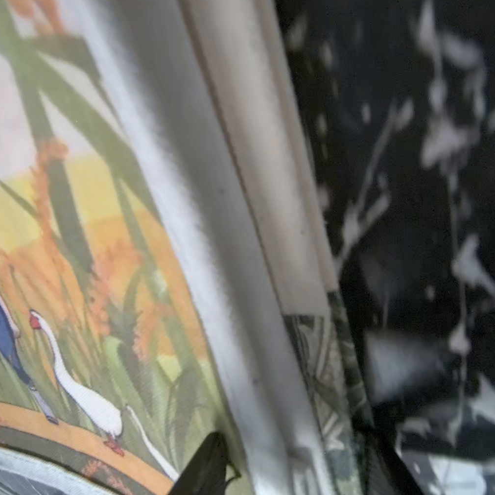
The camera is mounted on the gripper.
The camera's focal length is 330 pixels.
What is the depth gap between the gripper fingertips and the bag at pixel (18, 217), along the approach direction only?
(A) 3.4cm
(B) 1.8cm
Answer:
(A) 3.4cm
What is the lateral distance, with direction, from the gripper tips to the bag at pixel (18, 217)?
(A) right: 8.8cm
(B) left: 8.8cm
Answer:
(B) left: 8.8cm
In the eye-in-hand camera, how far vertically is the bag at pixel (18, 217) from the gripper's approach line?
(A) down: 5.3cm
(B) up: 5.3cm
Answer:
(B) up: 5.3cm
